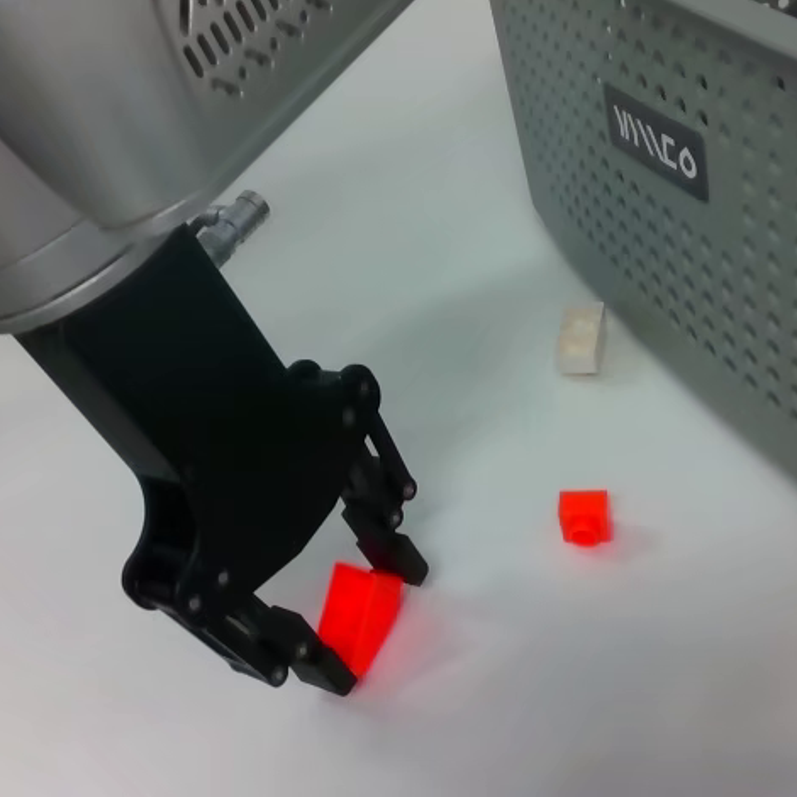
(1) Which arrow key, right or left, moves a cursor on this image from the small red block @ 360,609 toward the small pale block @ 579,348?
Solution: right
(2) To start with the leftmost of the two items in the image, which should the arm pick up, the small pale block @ 579,348 or the small red block @ 360,609?
Solution: the small red block
